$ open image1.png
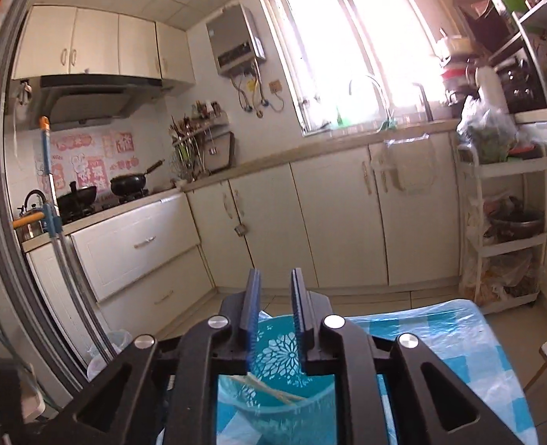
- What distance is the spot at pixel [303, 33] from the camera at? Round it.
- 1.3 meters
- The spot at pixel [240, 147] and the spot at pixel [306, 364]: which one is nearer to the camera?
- the spot at pixel [306, 364]
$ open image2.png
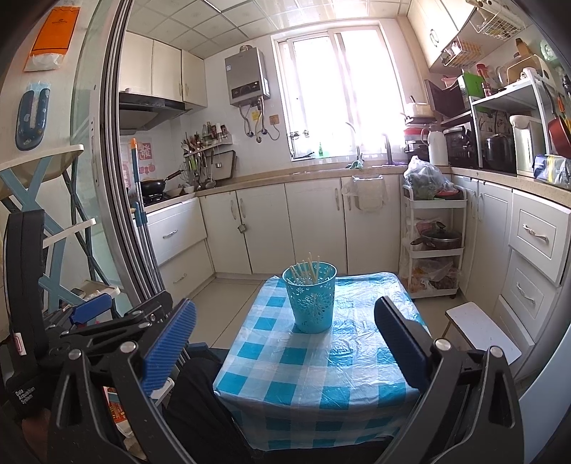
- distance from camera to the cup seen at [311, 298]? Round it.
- 0.5 meters
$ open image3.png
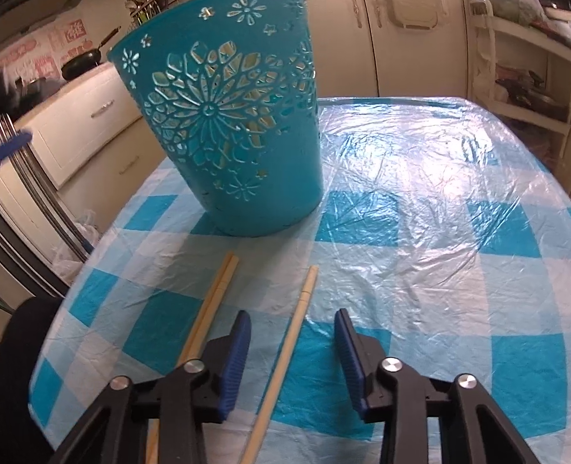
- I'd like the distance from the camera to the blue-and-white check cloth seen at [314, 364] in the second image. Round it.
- 0.4 meters
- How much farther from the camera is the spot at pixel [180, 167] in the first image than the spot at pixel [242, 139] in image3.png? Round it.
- 1.7 meters
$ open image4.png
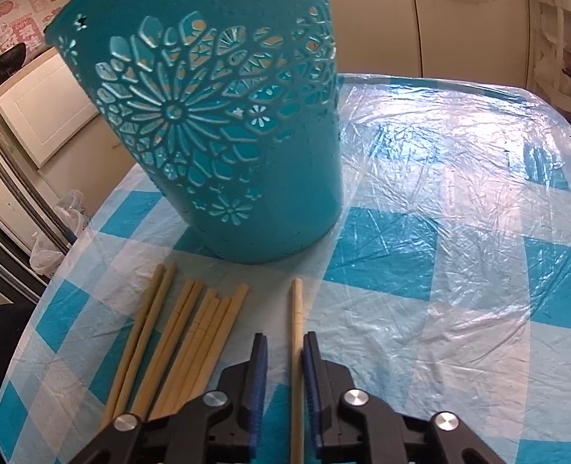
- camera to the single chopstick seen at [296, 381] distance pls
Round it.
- 0.1 meters
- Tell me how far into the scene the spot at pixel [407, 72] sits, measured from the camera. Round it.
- 0.8 meters
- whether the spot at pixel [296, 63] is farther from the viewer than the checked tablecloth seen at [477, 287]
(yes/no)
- no
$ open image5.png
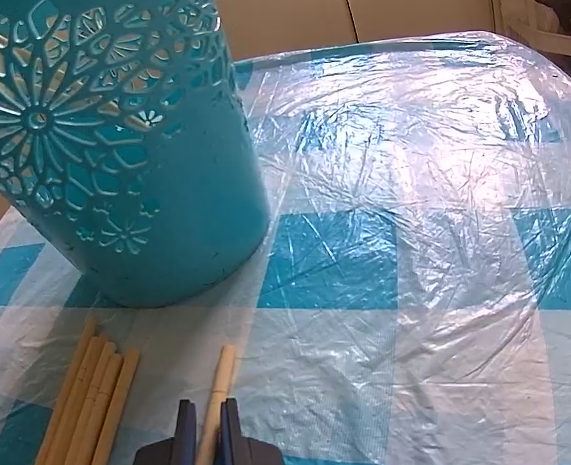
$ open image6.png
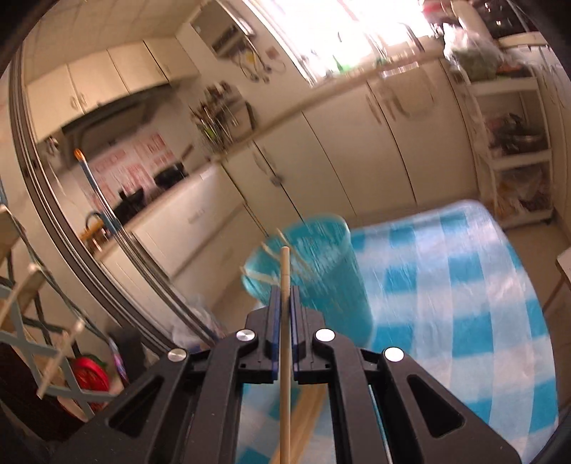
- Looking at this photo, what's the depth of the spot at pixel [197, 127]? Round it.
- 1.7 meters
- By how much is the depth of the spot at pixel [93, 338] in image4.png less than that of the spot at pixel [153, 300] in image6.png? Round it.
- 0.8 meters
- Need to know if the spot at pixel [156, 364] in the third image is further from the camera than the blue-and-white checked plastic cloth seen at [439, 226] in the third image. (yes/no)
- no
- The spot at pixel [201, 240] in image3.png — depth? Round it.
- 0.2 meters
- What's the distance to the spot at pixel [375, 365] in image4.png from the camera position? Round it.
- 0.1 meters
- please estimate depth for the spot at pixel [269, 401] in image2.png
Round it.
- 0.3 meters
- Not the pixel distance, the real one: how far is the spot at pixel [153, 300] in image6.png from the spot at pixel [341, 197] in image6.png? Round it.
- 1.2 meters
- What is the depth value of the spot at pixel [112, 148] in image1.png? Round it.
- 1.5 meters
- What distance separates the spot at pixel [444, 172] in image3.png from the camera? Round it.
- 0.2 meters
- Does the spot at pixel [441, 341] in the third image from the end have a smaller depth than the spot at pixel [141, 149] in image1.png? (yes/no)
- yes
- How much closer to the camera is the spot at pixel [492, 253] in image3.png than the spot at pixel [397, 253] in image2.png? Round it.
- 1.2 meters
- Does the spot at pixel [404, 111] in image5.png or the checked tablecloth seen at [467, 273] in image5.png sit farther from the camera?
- the spot at pixel [404, 111] in image5.png
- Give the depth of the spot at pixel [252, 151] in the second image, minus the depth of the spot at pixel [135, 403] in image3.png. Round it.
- 1.8 meters
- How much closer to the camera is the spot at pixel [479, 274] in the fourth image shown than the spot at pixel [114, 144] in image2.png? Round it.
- 0.3 meters
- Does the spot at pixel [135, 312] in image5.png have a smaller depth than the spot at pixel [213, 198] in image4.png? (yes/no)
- no
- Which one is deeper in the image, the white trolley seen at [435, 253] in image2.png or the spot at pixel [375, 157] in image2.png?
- the spot at pixel [375, 157] in image2.png
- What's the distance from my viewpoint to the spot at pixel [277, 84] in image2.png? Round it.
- 1.6 meters
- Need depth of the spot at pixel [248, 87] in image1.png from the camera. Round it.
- 1.6 meters
